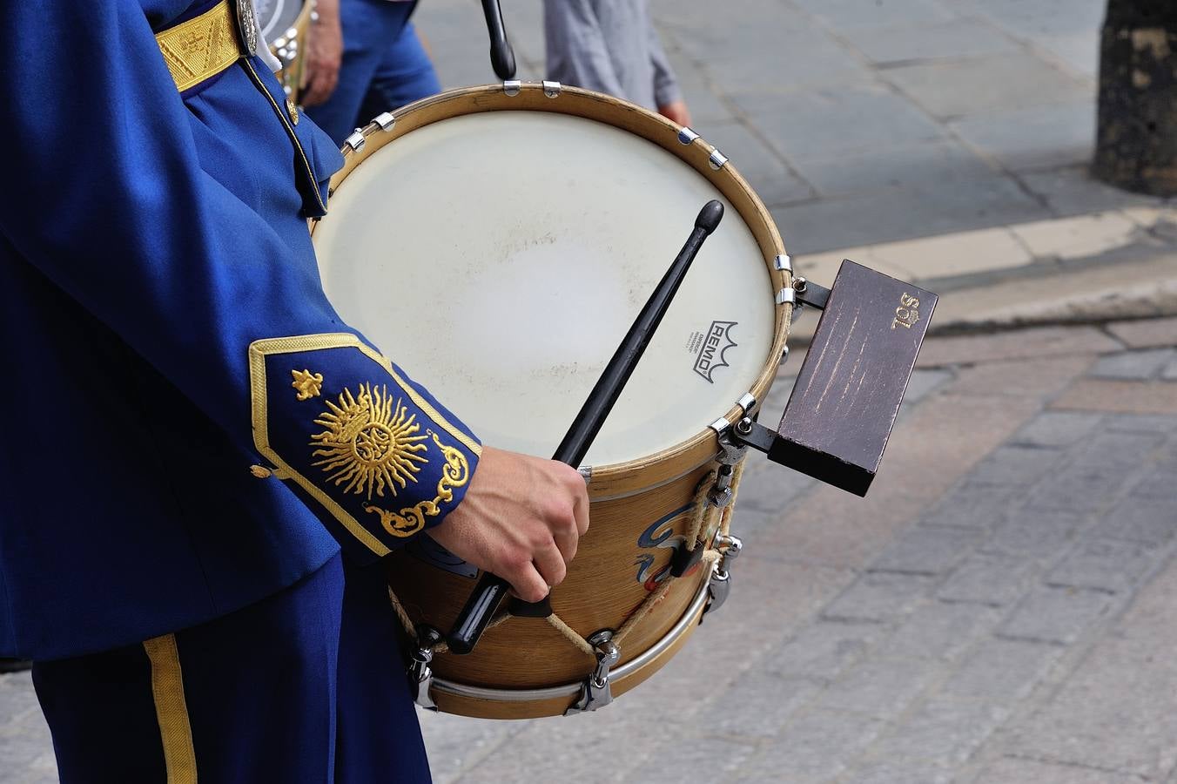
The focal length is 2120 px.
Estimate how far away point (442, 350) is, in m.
1.66
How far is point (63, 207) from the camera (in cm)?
137.0
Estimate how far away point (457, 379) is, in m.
1.65
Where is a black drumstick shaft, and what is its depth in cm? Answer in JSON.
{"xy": [592, 415], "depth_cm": 155.9}
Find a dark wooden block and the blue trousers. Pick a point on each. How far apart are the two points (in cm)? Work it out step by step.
Dark wooden block: pixel (853, 379), depth ≈ 165.2 cm
Blue trousers: pixel (248, 697), depth ≈ 160.1 cm
Offset in the image plane ≈ 52.1 cm
Depth offset = 165.2 − 160.1 = 5.1 cm
Straight-line distance = √(offset in the image plane² + depth offset²) = √(52.1² + 5.1²) = 52.3 cm
